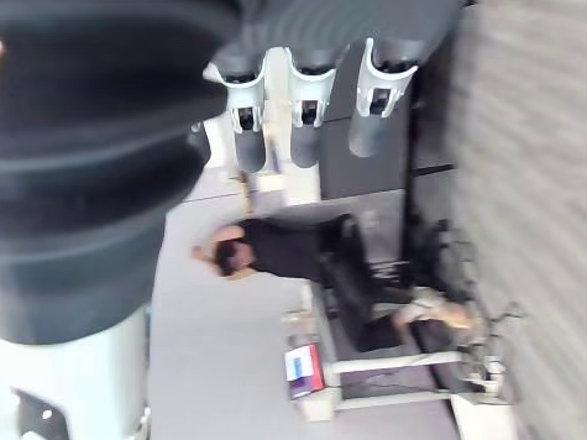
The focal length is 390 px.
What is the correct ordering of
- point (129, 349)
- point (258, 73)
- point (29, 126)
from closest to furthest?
point (29, 126) < point (129, 349) < point (258, 73)

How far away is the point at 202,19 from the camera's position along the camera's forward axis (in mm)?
64

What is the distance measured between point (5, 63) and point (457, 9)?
0.096 metres

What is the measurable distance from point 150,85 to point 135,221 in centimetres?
2.9

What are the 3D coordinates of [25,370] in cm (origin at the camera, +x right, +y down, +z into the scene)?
(-7.6, 4.3, 10.3)

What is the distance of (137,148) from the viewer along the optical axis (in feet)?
0.237

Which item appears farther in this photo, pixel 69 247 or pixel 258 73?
pixel 258 73

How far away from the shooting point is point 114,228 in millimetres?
76

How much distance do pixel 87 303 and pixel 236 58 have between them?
9.0 cm

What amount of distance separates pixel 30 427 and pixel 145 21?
0.434 feet

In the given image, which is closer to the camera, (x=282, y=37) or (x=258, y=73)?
(x=282, y=37)

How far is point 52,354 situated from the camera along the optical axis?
0.100m

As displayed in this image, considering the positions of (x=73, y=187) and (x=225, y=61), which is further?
(x=225, y=61)

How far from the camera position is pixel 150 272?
0.101 m

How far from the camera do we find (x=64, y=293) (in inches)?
3.38

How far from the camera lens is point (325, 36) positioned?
0.313ft

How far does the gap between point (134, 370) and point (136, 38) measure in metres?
0.101

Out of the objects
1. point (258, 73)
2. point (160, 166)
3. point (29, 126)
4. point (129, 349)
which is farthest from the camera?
point (258, 73)

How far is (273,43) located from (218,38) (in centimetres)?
2.5

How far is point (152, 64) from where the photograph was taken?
0.215 ft

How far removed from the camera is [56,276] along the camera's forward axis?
0.082m

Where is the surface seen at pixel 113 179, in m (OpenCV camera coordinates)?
(-0.036, -0.008, 0.074)

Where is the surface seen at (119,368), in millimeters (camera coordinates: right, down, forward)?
(-53, 46, 114)
